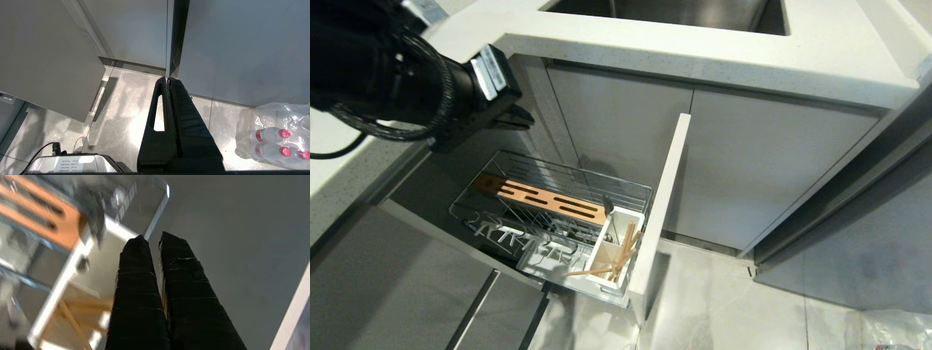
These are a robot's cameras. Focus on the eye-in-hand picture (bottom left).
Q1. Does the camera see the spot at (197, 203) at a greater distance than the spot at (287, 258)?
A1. yes

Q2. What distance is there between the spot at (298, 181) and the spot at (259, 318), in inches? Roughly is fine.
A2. 5 in

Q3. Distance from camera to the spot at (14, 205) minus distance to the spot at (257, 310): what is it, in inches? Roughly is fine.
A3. 2 in

